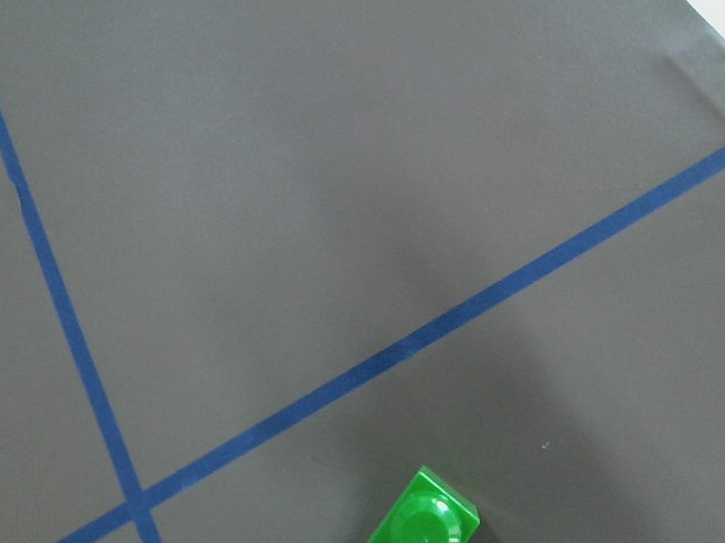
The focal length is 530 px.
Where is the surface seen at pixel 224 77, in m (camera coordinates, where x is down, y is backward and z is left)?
(-0.124, -0.339, 0.088)

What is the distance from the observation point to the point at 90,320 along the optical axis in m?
0.309

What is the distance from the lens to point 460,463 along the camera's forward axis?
261mm

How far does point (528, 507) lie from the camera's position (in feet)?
0.826

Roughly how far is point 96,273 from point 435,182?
0.207 meters

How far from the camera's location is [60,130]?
34.7 centimetres

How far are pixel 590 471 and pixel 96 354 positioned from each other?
0.269m

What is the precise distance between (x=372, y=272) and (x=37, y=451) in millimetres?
209

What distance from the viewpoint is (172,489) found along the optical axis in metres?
0.278

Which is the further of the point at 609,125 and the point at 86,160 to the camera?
the point at 86,160

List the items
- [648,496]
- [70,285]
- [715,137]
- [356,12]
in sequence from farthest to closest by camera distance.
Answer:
[356,12] → [70,285] → [715,137] → [648,496]

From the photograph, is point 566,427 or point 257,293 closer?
point 566,427

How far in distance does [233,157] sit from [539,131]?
180mm

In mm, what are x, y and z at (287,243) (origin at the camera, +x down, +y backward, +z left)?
(-16, -305, 43)

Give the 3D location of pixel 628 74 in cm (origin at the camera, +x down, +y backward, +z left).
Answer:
(-11.2, -30.1, -15.2)

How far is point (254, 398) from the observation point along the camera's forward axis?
0.284 metres

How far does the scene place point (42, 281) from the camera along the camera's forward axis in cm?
32.0

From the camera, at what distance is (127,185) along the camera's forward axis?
32.9cm

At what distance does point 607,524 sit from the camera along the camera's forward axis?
24.5 centimetres

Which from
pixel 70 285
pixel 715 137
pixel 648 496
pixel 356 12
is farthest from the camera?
pixel 356 12

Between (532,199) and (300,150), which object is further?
(300,150)

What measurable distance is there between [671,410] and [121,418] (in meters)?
0.282

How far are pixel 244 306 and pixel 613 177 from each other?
0.214m
